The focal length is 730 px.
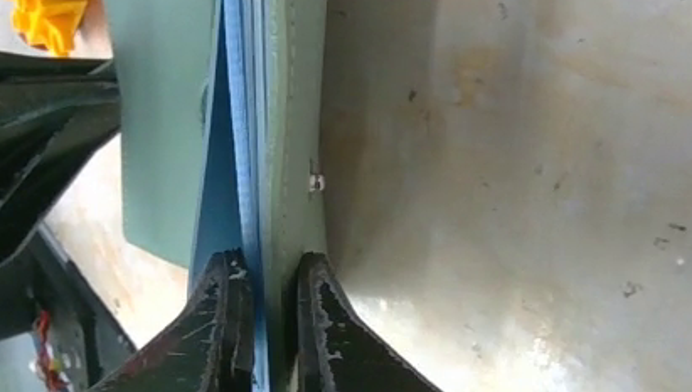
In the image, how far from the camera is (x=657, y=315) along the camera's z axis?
12.9cm

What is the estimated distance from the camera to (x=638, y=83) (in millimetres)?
120

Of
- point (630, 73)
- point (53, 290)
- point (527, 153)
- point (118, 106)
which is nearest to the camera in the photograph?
point (630, 73)

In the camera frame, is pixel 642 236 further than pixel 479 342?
No

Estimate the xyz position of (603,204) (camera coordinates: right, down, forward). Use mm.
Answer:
(45, 1, 131)

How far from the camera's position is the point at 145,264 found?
12.96 inches

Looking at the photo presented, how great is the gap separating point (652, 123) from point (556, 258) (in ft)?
0.112

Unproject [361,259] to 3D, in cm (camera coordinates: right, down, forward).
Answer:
(0.4, 1.7, 19.4)

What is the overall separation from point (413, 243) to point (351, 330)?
0.075 metres

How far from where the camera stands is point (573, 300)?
14.2 centimetres

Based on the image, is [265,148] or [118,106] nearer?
[265,148]

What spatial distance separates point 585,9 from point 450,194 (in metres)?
0.052

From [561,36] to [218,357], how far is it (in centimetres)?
8.1

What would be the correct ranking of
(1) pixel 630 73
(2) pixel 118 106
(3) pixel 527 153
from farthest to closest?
(2) pixel 118 106
(3) pixel 527 153
(1) pixel 630 73

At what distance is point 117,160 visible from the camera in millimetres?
325

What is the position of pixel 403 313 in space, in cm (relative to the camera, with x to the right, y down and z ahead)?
(1.4, 2.9, 18.5)

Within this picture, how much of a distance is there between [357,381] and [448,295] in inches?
3.51

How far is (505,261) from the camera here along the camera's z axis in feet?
0.502

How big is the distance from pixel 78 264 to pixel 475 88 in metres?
0.337

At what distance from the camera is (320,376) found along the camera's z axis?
0.282 feet

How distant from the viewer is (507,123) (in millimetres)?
144

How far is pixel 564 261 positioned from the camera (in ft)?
0.463

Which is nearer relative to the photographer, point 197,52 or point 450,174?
point 450,174
